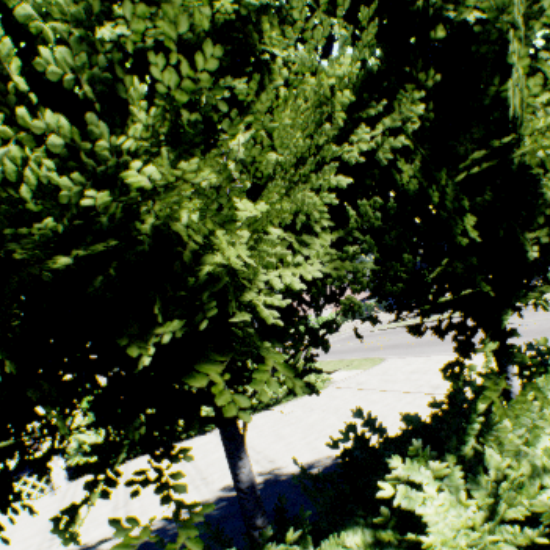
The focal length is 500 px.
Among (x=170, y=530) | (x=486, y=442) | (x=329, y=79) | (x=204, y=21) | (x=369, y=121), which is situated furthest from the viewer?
(x=170, y=530)

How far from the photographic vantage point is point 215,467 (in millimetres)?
10553

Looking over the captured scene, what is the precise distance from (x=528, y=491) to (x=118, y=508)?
337 inches

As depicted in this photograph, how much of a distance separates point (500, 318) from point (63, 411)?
8.91ft

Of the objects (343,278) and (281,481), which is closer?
(343,278)

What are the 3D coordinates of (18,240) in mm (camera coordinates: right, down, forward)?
(-1224, -156, 2594)

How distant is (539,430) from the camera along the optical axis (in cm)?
364

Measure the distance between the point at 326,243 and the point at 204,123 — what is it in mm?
1038

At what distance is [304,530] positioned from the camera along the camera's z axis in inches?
137

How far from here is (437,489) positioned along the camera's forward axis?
345cm

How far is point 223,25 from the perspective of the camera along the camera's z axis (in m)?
3.26

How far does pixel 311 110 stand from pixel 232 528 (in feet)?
19.3

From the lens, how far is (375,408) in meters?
11.4

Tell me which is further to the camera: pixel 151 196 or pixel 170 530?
pixel 170 530

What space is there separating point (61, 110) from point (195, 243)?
4.86 ft

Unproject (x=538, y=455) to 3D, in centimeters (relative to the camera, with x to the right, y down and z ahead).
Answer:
(206, 141, 363)

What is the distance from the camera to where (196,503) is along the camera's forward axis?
271 cm

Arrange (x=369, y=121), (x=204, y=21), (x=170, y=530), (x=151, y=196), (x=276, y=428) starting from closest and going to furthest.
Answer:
(x=204, y=21) < (x=151, y=196) < (x=369, y=121) < (x=170, y=530) < (x=276, y=428)

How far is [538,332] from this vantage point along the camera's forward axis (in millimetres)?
14673

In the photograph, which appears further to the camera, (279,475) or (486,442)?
(279,475)

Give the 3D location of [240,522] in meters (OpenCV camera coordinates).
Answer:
(-0.45, 3.46, 6.89)

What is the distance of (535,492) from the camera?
11.2 ft

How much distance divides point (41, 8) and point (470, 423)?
384cm
